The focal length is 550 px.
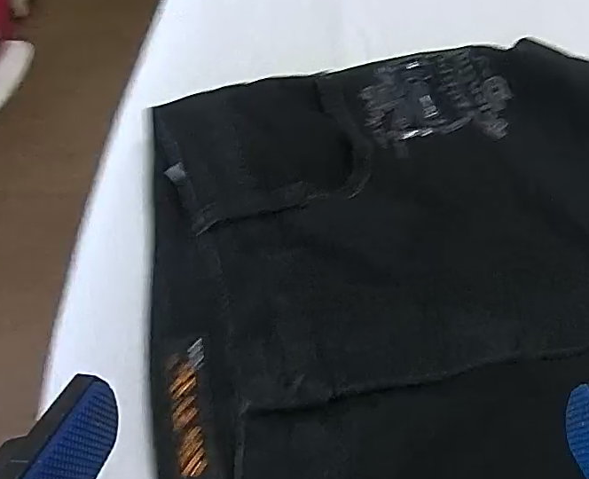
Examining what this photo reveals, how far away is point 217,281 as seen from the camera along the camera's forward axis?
27.8 cm

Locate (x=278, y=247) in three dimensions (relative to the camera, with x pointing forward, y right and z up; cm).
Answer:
(28.9, -0.9, -0.4)

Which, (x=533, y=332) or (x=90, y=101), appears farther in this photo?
(x=90, y=101)

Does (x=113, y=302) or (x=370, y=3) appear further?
(x=370, y=3)

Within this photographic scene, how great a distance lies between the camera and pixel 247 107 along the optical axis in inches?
13.49

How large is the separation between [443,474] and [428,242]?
12.7 cm

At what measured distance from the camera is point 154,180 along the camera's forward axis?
0.321 m

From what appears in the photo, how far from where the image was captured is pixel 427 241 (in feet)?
0.979

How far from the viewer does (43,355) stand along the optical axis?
2.832ft

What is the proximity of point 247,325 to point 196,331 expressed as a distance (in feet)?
0.083

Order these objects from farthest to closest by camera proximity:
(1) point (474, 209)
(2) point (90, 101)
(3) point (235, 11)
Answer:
(2) point (90, 101) → (3) point (235, 11) → (1) point (474, 209)

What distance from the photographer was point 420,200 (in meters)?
0.315

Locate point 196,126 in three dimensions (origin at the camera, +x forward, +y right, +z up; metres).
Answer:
(0.329, -0.060, 0.068)

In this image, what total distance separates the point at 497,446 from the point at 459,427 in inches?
0.82

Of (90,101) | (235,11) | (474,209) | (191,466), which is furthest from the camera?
(90,101)

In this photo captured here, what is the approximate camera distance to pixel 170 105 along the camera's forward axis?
337 mm

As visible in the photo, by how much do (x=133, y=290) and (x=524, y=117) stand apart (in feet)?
0.939

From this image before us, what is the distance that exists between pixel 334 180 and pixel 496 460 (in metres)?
0.177

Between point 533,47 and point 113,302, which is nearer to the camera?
point 113,302

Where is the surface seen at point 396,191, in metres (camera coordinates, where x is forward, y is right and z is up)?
(0.317, 0.059, 0.028)

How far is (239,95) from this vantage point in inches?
13.67

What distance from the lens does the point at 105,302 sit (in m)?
0.282

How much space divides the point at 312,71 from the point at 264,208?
160 millimetres
